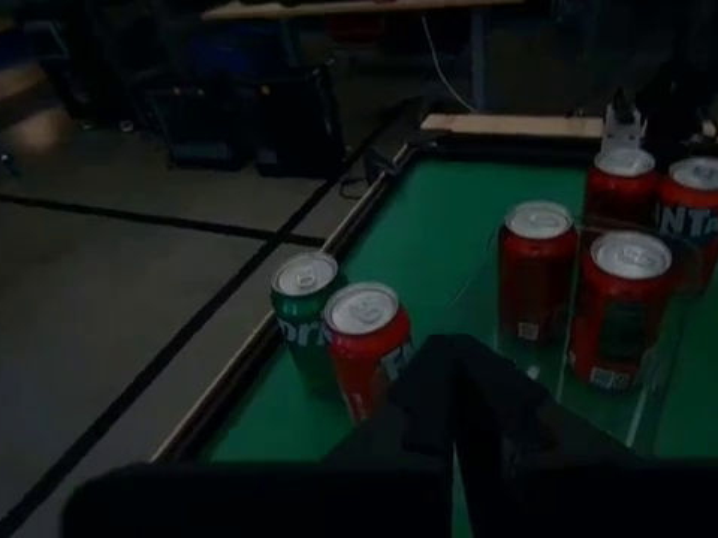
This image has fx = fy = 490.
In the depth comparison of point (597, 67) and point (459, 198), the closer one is point (459, 198).
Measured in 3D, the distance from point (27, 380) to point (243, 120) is 164 centimetres.
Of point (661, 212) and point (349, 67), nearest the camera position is point (661, 212).
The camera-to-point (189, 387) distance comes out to 170 centimetres.
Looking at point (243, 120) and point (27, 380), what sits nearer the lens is point (27, 380).
